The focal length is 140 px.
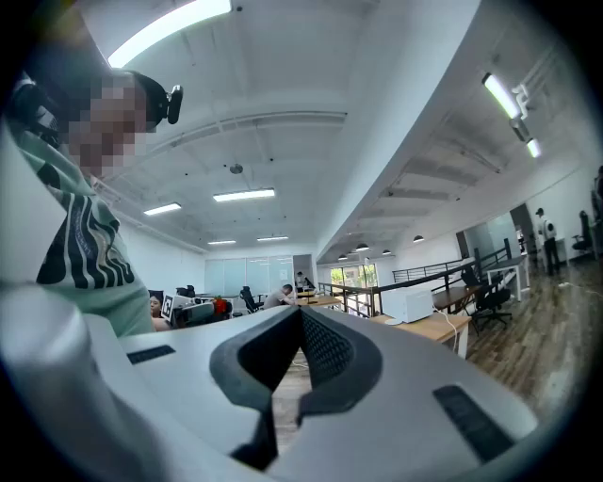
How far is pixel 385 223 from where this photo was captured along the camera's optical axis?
21.934 feet

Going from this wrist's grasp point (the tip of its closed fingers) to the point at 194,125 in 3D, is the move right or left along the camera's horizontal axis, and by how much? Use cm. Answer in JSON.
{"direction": "left", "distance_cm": 160.7}

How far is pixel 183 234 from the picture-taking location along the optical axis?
4.532 m

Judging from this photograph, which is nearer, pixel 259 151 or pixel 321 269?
pixel 259 151

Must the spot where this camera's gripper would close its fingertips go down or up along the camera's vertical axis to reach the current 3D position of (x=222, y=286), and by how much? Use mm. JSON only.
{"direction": "down", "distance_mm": 2092}

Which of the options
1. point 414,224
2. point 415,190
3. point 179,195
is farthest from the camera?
point 414,224

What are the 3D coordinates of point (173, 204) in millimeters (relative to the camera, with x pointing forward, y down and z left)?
(2404, -711, 2753)

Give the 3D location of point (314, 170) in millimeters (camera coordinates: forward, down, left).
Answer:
(3217, -1605, -284)

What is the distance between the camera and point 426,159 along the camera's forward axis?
264.4cm

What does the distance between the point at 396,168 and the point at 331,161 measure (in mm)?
1924

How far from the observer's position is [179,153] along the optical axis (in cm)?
205.5

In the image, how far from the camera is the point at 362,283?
7462 mm

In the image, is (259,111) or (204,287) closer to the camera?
(259,111)

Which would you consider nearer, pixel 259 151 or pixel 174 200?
pixel 259 151

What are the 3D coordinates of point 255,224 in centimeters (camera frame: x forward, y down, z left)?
(604.9, -58.6, 203.5)

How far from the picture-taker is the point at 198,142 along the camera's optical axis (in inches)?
77.54

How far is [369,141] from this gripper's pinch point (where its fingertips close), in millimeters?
1804

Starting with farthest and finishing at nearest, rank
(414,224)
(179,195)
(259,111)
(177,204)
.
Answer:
(414,224)
(179,195)
(177,204)
(259,111)

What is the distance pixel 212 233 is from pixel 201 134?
533.4 centimetres

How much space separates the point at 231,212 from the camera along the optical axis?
4711mm

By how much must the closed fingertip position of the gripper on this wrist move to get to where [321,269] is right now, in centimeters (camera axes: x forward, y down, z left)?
(742.3, 166.5, -105.2)

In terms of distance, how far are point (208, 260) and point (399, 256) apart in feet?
33.450

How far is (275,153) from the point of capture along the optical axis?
2622 mm

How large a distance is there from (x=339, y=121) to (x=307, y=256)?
540.3 centimetres

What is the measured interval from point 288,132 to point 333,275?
690.9 centimetres

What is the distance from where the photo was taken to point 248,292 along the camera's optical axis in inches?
186.67

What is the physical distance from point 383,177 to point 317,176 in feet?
7.812
